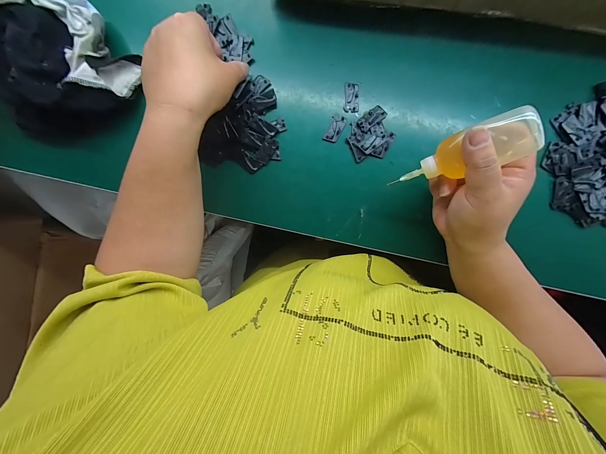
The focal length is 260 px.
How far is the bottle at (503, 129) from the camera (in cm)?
23.5
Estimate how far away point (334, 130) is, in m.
0.314
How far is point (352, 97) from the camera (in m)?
0.311
